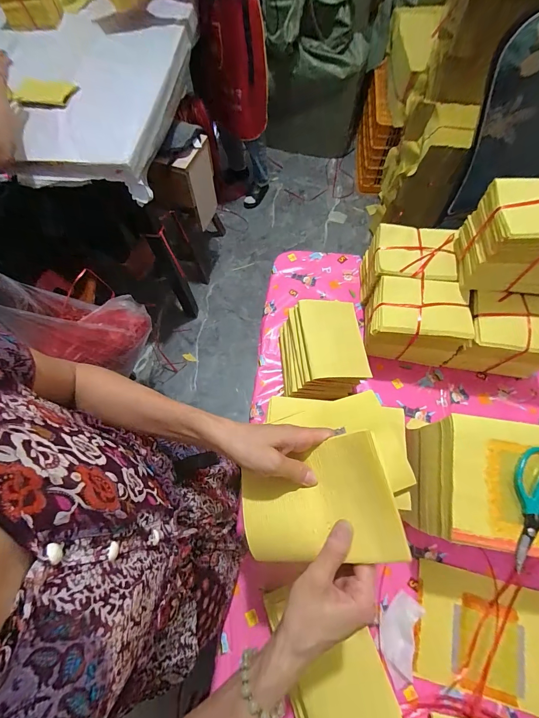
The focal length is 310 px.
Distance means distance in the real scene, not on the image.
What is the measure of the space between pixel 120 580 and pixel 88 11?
6.045ft

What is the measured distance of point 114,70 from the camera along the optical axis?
1.093 meters

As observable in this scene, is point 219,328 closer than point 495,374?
No

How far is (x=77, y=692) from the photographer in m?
0.178

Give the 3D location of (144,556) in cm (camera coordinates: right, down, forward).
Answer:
(-11.0, 17.3, 27.0)

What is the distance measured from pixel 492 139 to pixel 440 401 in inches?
34.73

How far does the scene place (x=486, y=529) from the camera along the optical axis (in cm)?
39.2

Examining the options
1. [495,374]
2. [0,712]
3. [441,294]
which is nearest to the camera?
[0,712]

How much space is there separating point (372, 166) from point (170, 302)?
129.2 centimetres

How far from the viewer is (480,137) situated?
0.977 metres

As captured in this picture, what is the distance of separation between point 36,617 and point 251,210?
6.458ft

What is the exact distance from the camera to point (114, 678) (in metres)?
0.205

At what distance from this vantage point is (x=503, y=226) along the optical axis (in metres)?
0.481

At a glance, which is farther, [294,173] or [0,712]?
[294,173]

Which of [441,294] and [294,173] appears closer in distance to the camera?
[441,294]

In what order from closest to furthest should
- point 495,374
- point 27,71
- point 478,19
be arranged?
point 495,374, point 478,19, point 27,71

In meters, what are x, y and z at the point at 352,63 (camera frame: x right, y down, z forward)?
(0.397, -1.426, 1.540)

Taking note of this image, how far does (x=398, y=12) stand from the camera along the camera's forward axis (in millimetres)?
1448

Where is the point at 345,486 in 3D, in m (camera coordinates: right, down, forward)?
(0.076, 0.131, 0.319)

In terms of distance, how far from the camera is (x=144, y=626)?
25.2 cm

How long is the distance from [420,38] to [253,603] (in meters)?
1.959

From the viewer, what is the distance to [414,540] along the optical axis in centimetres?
55.1

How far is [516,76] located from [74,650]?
4.534 ft
